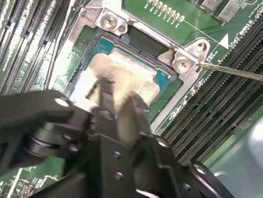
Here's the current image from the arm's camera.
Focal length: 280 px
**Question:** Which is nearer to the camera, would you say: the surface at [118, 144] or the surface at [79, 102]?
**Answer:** That's the surface at [118, 144].

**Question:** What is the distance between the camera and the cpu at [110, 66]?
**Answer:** I'd estimate 15.2 cm.

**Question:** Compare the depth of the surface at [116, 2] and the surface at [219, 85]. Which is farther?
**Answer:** My answer is the surface at [219, 85].

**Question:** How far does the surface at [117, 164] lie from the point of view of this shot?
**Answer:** The surface at [117, 164] sits about 8.4 cm away.

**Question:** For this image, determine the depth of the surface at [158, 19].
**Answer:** Close to 15.0 cm.

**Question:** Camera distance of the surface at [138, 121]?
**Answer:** The depth is 13.7 cm.

